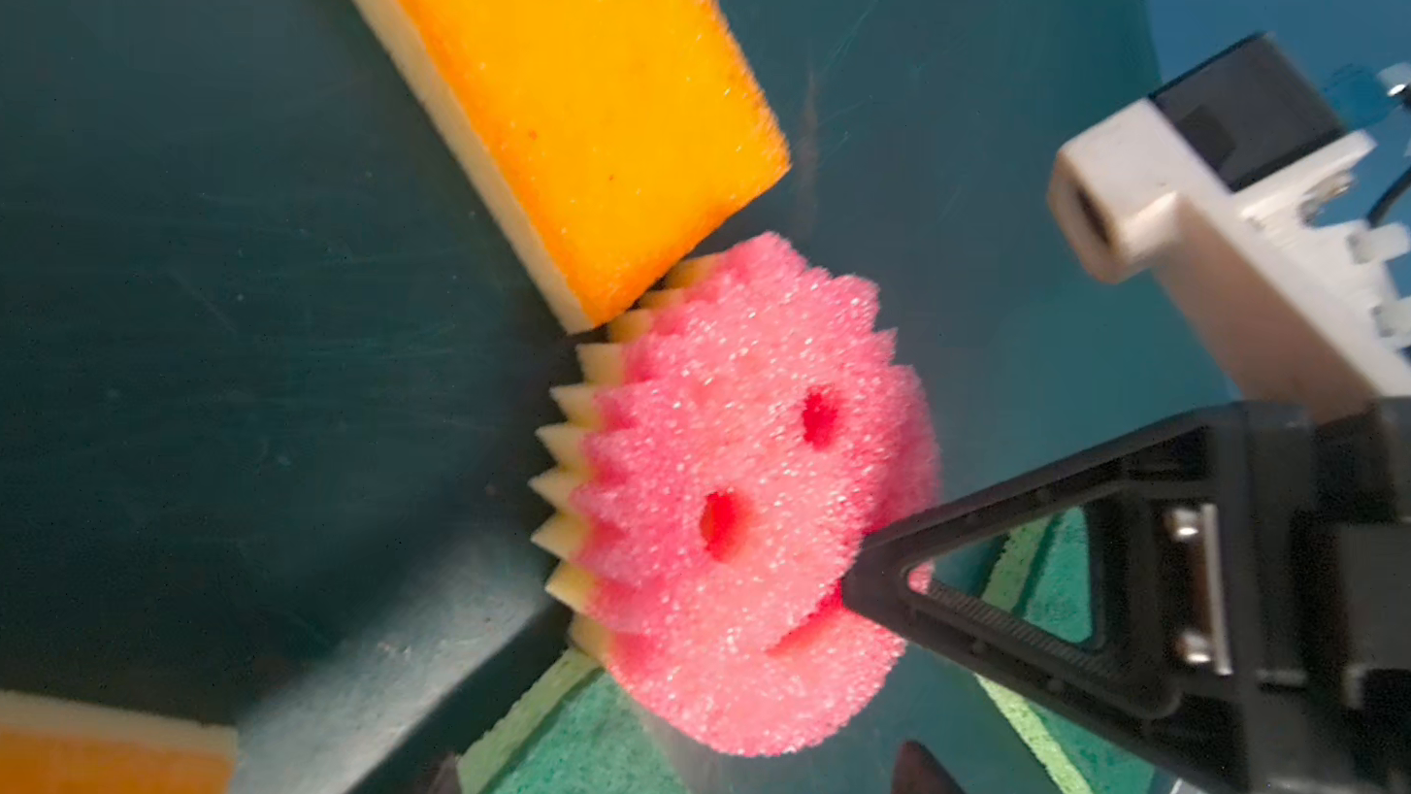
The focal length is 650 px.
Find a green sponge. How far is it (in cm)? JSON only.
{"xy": [1118, 782], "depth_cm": 25.7}
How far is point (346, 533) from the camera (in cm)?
12.9
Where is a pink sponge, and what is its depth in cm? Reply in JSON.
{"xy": [742, 443], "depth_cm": 13.9}
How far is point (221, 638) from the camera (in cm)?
11.7
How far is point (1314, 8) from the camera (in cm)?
33.7
